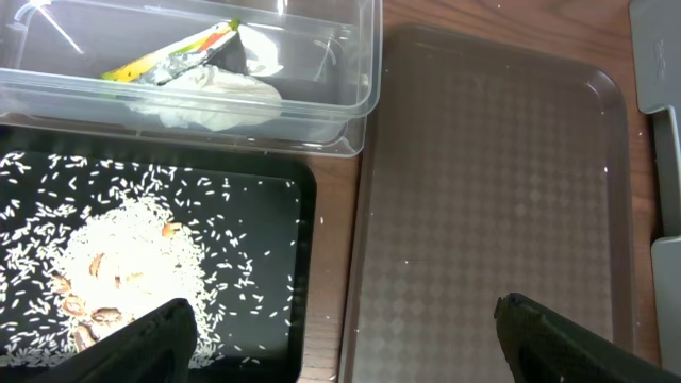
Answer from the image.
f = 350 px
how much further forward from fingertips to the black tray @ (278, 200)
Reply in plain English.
The forward offset of the black tray @ (278, 200) from the gripper's fingertips along the gripper's pointing direction is 21.0 centimetres.
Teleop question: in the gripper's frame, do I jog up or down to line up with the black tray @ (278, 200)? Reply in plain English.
For pointing at the black tray @ (278, 200), the required vertical shift in the end effector's frame is down.
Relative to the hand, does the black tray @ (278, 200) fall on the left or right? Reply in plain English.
The side of the gripper that the black tray @ (278, 200) is on is the left.
